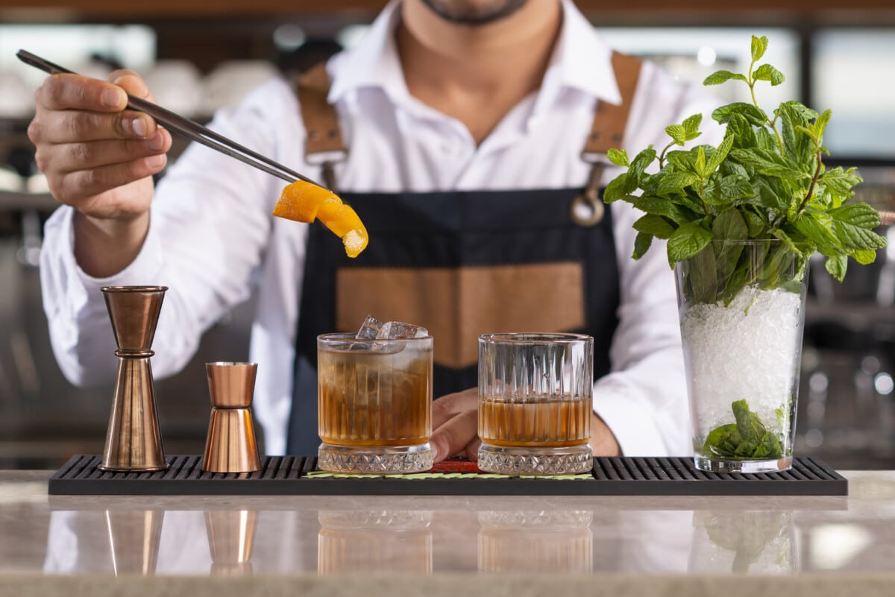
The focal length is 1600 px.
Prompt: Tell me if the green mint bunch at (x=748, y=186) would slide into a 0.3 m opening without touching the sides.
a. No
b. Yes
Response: b. Yes

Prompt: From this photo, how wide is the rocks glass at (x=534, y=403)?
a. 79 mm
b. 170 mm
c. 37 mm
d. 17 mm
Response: a. 79 mm

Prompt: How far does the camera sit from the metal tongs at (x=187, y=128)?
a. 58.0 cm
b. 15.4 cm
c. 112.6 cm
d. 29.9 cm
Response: c. 112.6 cm

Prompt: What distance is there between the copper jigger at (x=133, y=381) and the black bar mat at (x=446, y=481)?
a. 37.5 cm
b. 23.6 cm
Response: b. 23.6 cm

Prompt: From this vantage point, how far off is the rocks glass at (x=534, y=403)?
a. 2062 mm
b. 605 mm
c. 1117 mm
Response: c. 1117 mm

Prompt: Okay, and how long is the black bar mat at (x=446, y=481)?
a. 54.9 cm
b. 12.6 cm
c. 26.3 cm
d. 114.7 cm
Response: a. 54.9 cm

